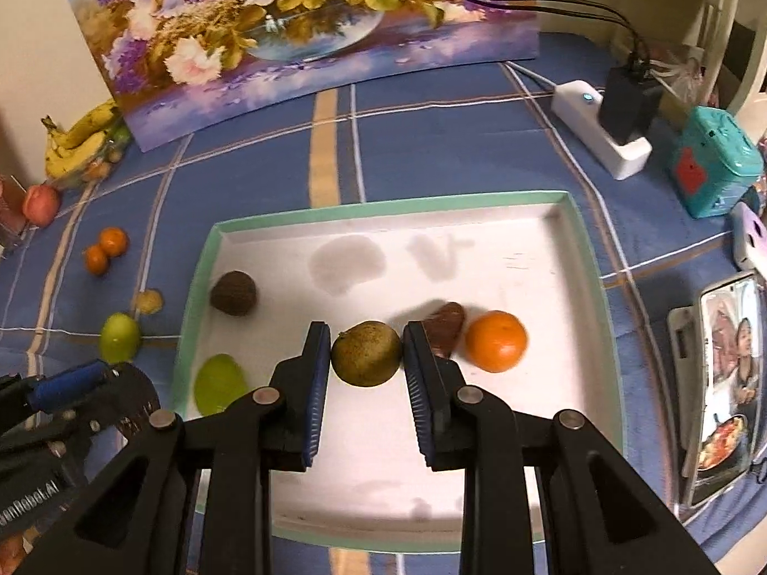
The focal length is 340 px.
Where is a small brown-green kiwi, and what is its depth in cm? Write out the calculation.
Location: (365, 354)
Edges: (356, 324), (377, 385)
Span in pixels = √((377 - 356)² + (385 - 324)²) = 65 px
Actual span ≈ 2.3 cm
Depth = focal length · actual span / span in pixels = 340 · 2.3 / 65 = 12.0 cm
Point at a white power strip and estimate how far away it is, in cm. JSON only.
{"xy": [575, 101], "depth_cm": 27.0}
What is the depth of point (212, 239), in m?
0.269
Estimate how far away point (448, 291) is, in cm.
23.1
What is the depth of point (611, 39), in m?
0.371
